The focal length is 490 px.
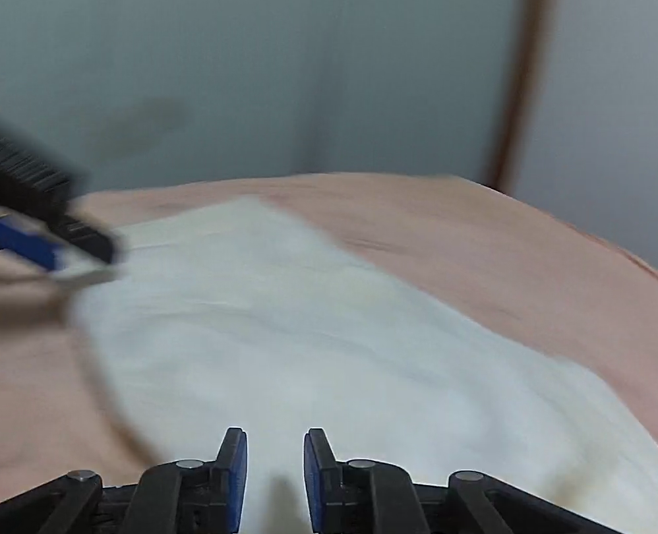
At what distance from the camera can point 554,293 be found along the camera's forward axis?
463 millimetres

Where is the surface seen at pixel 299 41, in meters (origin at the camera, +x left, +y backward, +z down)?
(0.054, -0.983, -0.487)

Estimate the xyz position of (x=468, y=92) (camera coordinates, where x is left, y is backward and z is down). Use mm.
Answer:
(-447, -1460, -558)

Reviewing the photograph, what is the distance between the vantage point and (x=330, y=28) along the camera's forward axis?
3.348 feet

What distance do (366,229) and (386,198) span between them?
118 millimetres

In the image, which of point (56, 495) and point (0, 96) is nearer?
point (56, 495)

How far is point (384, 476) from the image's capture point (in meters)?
0.091

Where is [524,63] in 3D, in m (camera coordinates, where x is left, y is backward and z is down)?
(-0.695, -1.543, -0.726)

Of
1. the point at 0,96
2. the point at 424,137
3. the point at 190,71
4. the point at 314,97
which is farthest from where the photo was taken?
the point at 424,137

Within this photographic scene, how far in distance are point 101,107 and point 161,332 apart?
0.682 metres

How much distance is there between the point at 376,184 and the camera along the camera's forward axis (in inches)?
24.72

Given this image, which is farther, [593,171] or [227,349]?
[593,171]

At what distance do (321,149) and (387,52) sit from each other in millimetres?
314

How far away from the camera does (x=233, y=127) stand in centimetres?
97.7

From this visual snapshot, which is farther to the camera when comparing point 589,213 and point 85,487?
point 589,213

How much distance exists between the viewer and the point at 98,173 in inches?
32.25

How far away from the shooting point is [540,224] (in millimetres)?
683

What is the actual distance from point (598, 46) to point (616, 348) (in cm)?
141.7

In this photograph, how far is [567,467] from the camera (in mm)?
212

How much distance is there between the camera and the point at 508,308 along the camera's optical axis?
403 mm

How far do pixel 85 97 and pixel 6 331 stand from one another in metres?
0.643

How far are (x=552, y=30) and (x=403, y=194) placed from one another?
4.363ft

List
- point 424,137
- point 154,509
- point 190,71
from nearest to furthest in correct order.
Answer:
point 154,509, point 190,71, point 424,137
